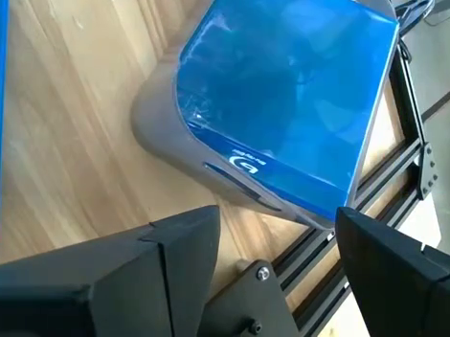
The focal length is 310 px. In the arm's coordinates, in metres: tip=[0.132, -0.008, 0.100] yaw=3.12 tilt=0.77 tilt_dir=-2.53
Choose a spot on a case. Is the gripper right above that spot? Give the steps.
Case: pixel (290, 98)
Spot straight below the gripper: (155, 204)
Gap right in the image ~ 0.065 m
Gap up in the image ~ 0.068 m
Image right, in the arm's axes = (cos(yaw), sin(yaw)) = (cos(3.12), sin(3.12)) = (-1.000, 0.022)
Image up, in the arm's axes = (-sin(yaw), cos(yaw)) = (-0.022, -1.000)
Move = gap right * image right + gap up * image up = 0.065 * (-1.000, 0.022) + 0.068 * (-0.022, -1.000) = (-0.066, -0.067) m
New position = tip + move = (0.132, -0.008) + (-0.066, -0.067) = (0.066, -0.075) m
Distance to move = sqrt((-0.066)**2 + (-0.067)**2) = 0.094 m
Lined up (within 0.02 m)? 0.094 >= 0.02, so no
